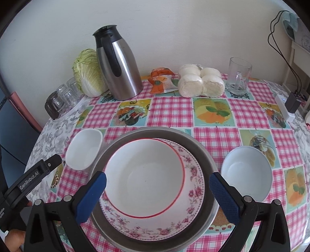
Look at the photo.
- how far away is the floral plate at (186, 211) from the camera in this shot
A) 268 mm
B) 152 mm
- B
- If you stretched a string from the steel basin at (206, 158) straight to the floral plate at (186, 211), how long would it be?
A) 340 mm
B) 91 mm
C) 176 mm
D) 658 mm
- B
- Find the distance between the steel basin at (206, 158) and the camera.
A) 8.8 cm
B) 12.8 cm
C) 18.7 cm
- C
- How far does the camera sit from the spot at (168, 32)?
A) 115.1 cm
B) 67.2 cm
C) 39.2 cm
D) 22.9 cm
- C
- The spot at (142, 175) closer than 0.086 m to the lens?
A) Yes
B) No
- B
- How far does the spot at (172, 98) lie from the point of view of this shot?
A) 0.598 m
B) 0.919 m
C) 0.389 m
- C
